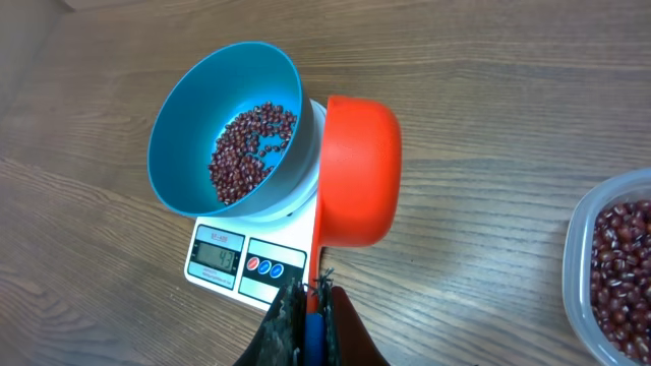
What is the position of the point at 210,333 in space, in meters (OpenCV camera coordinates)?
(-0.116, 0.158, 0.339)

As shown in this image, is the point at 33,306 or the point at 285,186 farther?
the point at 33,306

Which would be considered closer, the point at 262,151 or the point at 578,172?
the point at 578,172

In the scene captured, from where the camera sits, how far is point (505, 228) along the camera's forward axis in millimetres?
262

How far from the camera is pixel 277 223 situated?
321 mm

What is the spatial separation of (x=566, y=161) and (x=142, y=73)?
0.610 metres

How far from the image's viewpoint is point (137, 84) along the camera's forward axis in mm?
558

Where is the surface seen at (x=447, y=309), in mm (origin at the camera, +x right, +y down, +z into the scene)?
(98, 101, 259)

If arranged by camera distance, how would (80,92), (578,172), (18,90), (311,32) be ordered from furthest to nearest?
(18,90) → (80,92) → (311,32) → (578,172)

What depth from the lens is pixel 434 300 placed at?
0.869 ft

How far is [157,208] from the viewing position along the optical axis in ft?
1.422

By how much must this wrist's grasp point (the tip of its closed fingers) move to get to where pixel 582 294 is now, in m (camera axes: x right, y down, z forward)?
(0.136, 0.024, 0.076)

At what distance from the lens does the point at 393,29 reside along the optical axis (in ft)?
1.227

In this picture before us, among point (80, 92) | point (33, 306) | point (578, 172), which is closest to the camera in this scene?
point (578, 172)

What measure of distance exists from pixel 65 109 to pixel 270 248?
1.923ft

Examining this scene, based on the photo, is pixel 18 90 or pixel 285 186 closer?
pixel 285 186

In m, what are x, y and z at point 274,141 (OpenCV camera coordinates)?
(-0.050, -0.040, 0.336)

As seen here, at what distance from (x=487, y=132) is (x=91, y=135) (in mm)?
609

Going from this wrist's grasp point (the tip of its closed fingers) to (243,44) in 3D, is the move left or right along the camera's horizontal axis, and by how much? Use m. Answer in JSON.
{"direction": "left", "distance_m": 0.073}

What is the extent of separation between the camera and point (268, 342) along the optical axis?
0.200ft

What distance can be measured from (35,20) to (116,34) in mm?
286

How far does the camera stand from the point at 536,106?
0.928ft

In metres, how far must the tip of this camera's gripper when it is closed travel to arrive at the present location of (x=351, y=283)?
0.211

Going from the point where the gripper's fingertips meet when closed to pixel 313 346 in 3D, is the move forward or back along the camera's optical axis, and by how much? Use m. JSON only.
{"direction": "back", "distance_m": 0.022}

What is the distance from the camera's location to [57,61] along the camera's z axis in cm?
72.9

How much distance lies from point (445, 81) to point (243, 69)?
0.201 metres

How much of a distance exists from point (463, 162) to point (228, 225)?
0.239m
